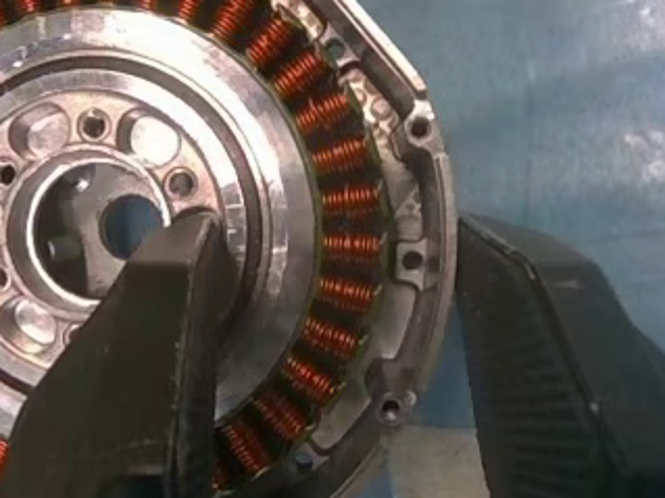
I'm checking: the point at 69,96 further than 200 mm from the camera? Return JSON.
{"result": false}

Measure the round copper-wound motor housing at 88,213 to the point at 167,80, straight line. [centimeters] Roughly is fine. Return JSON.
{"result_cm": 2}

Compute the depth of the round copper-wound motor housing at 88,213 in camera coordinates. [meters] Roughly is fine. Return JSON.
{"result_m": 0.12}

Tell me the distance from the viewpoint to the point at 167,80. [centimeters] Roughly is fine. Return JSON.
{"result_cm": 11}

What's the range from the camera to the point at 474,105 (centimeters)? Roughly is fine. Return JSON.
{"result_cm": 11}

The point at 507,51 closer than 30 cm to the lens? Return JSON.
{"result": true}

